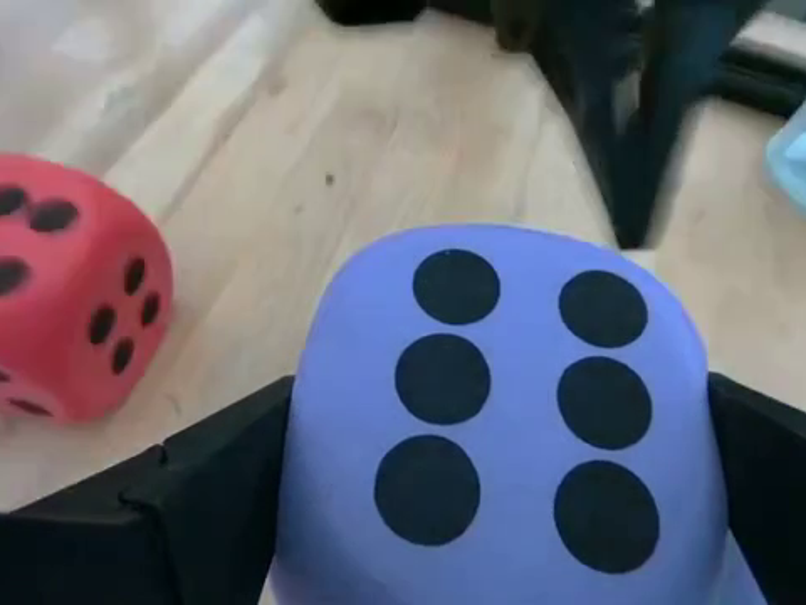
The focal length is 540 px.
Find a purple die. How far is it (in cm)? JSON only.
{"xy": [504, 479], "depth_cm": 8.2}
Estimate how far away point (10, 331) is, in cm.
17.3
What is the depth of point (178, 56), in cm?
38.2
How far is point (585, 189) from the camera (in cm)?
37.2
